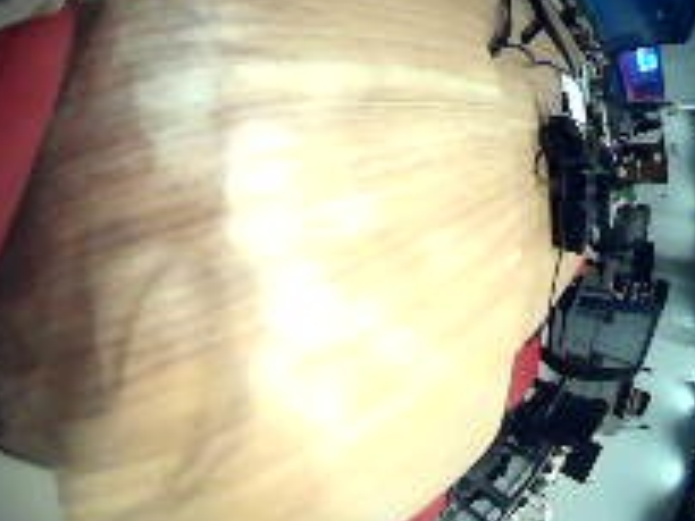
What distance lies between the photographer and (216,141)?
2.38 inches

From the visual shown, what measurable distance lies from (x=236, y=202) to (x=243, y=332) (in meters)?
0.039

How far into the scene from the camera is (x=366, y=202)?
8.9 cm

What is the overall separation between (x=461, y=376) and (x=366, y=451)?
7.3cm

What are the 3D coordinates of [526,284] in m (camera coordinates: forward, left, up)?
(0.282, -0.222, -0.031)

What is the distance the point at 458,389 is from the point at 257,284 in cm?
14.2

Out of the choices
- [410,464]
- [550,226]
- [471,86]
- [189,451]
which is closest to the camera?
[189,451]

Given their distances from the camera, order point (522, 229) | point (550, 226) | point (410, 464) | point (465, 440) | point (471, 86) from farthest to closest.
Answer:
point (550, 226)
point (522, 229)
point (465, 440)
point (410, 464)
point (471, 86)

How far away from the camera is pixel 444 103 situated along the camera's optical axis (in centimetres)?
10.4

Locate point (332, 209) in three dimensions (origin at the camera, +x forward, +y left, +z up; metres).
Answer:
(0.082, 0.005, 0.016)

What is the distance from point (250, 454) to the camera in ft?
0.263

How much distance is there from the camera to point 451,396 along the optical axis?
144 millimetres

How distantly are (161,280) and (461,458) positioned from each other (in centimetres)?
26.3

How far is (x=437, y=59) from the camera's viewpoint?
0.099 m

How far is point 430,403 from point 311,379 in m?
0.084

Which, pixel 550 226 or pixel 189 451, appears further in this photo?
pixel 550 226

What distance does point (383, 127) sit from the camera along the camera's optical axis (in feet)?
0.289

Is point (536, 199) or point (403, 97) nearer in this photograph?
point (403, 97)

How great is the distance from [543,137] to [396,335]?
0.362 m

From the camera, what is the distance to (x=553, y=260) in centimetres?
33.7

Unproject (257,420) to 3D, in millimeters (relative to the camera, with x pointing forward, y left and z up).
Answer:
(80, 31, -58)

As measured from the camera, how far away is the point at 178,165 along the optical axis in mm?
57

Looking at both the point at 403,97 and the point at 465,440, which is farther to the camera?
the point at 465,440
